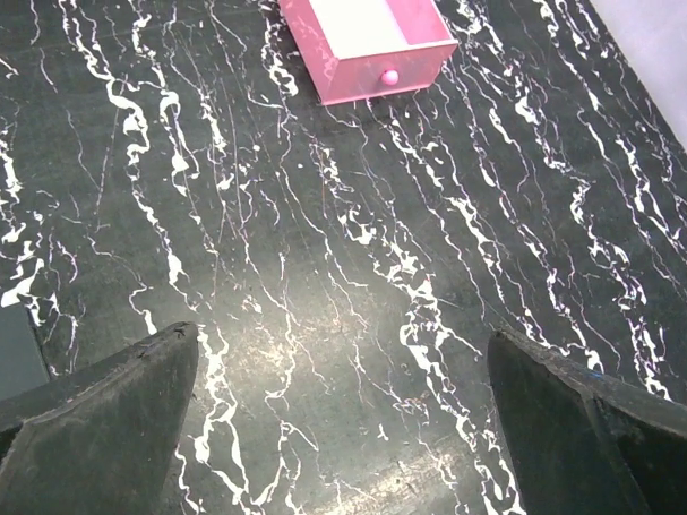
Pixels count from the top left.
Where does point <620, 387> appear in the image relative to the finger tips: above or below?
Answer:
Below
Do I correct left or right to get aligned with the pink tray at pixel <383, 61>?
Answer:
Right
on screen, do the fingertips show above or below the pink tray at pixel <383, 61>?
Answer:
Below
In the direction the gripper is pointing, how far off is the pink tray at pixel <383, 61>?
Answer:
42.8 cm
